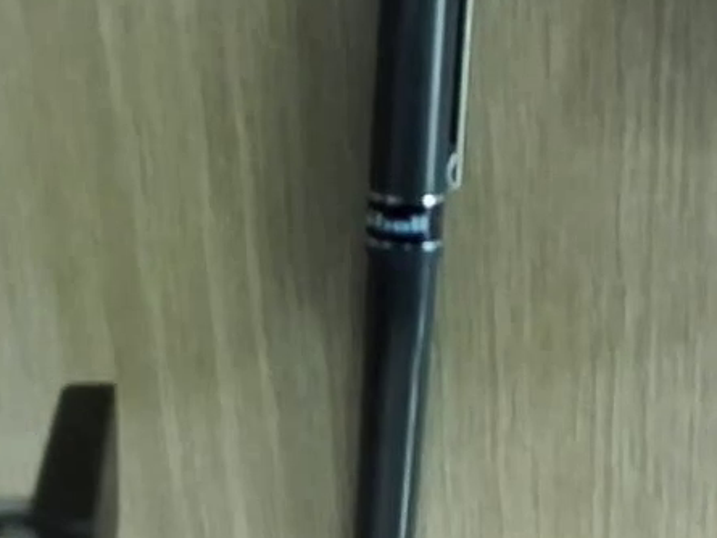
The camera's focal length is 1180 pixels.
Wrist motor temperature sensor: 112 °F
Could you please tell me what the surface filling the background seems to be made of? It seems to be made of wood or a wood-grain laminate.
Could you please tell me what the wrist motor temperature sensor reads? 112 °F
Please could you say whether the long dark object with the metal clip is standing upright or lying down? Lying down
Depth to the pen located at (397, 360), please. 173 mm
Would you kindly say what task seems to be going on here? The gripper seems to be positioned over a pen, possibly to pick it up.
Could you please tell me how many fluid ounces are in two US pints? There are 32 US fluid ounces in two US pints.
